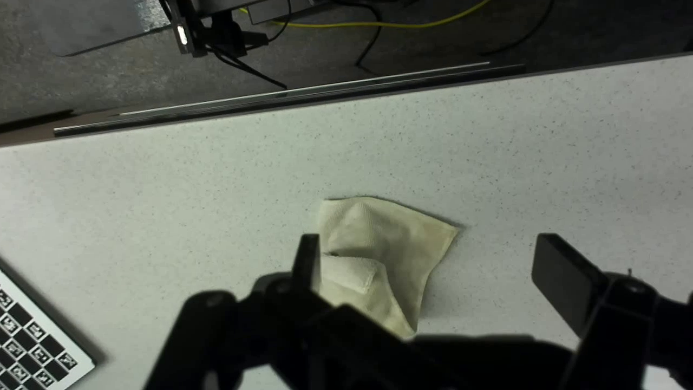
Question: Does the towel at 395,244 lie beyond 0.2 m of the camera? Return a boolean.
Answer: True

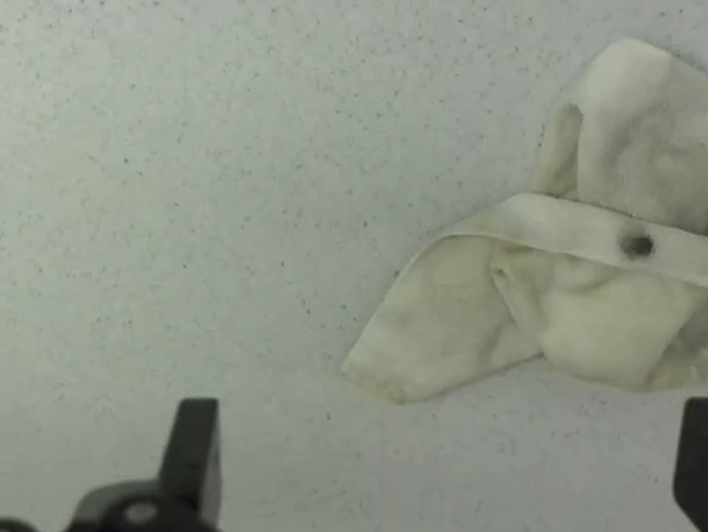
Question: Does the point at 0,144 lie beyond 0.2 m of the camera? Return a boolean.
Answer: True

